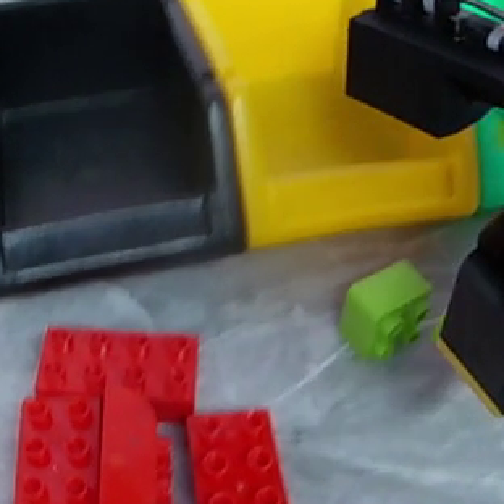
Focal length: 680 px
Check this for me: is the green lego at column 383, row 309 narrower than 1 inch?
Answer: no
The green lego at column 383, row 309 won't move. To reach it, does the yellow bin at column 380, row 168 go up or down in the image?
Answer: down
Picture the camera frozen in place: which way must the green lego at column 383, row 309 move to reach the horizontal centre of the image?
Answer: left
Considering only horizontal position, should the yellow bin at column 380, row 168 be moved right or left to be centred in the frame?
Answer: left
